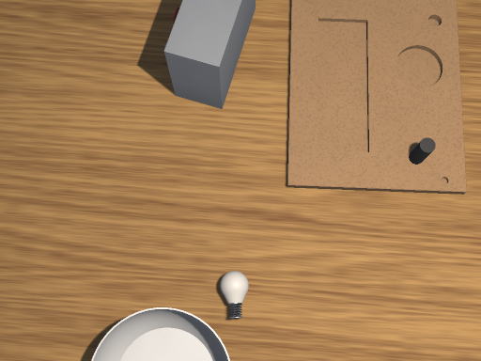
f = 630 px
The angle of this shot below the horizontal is 75 degrees.
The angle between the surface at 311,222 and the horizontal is 0 degrees.
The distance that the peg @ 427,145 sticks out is 0.035 meters.
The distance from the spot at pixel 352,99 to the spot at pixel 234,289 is 0.203 meters.
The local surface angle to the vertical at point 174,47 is 90 degrees.
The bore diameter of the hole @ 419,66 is 0.043 meters.
